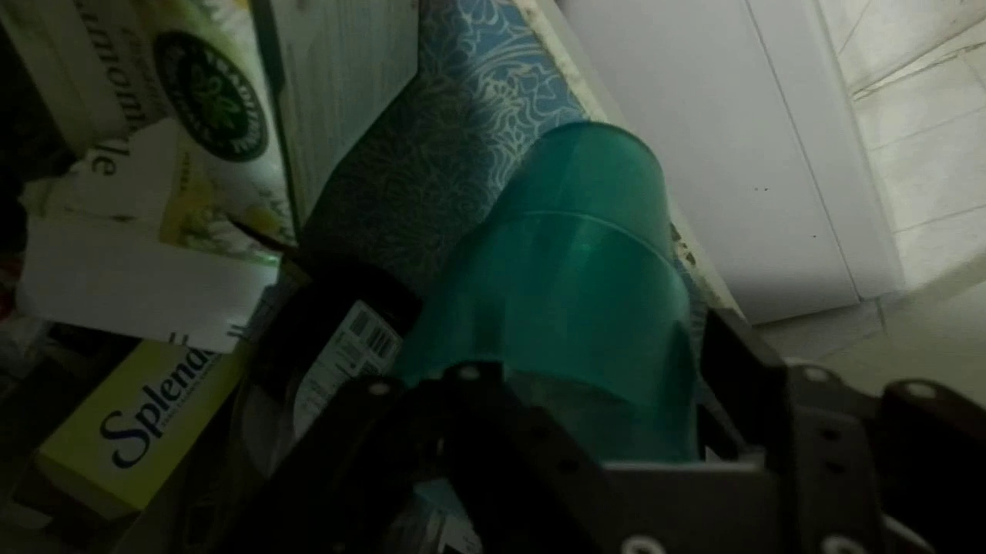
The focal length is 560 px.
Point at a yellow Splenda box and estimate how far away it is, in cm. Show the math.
Location: (139, 424)
Edge pixels: (99, 385), (185, 455)
Apparent size = √((185 - 99)² + (455 - 385)²) = 111 px
Actual size ≈ 4.8 cm
Distance from the camera = focal length · actual size / apparent size = 560 · 4.8 / 111 = 24.2 cm
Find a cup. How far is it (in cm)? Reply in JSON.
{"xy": [578, 307], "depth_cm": 14.4}
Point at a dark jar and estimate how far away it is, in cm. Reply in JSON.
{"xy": [347, 332], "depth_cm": 29.4}
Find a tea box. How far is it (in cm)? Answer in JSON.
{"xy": [223, 101], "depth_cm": 13.0}
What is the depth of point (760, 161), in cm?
32.5
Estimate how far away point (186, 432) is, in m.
0.266
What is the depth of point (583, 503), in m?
0.076
